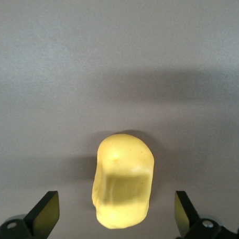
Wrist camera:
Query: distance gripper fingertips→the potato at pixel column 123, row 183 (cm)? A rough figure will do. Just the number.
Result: 2
